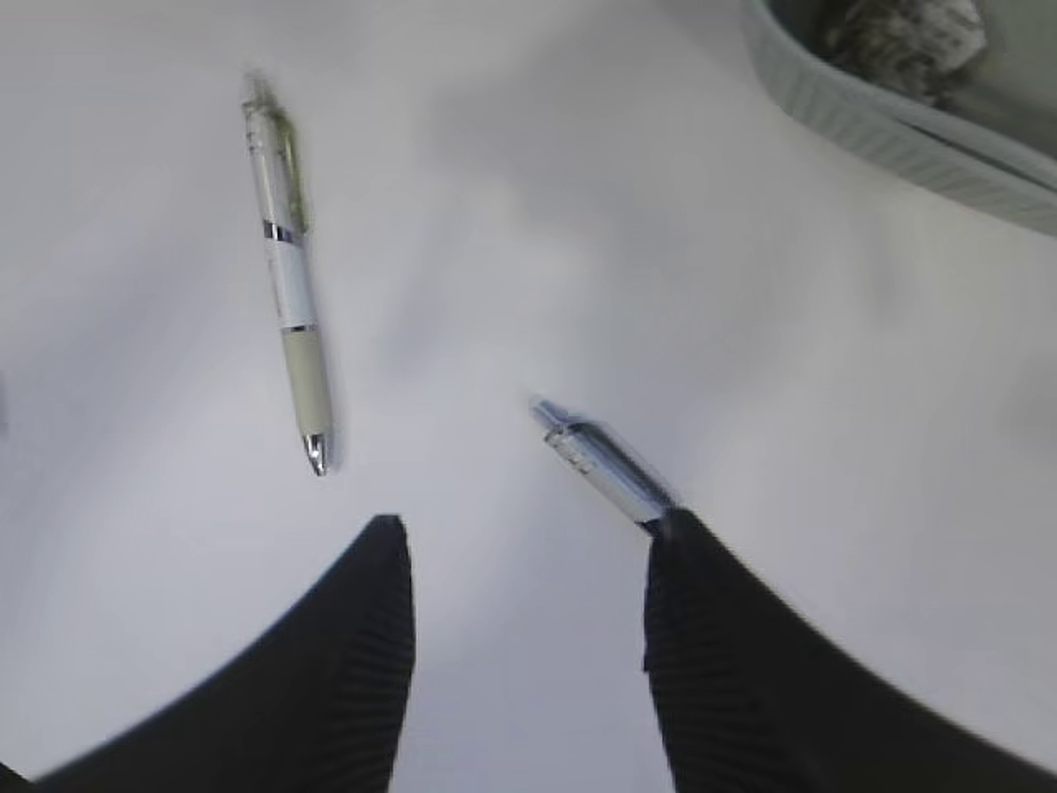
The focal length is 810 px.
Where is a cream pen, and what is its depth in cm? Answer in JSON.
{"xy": [284, 273], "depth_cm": 29.6}
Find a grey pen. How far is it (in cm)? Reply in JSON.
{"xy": [603, 468], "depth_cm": 28.0}
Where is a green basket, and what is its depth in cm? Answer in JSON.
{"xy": [892, 124], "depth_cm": 18.9}
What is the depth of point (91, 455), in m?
0.32
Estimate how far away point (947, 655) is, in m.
0.27
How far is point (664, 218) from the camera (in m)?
0.28
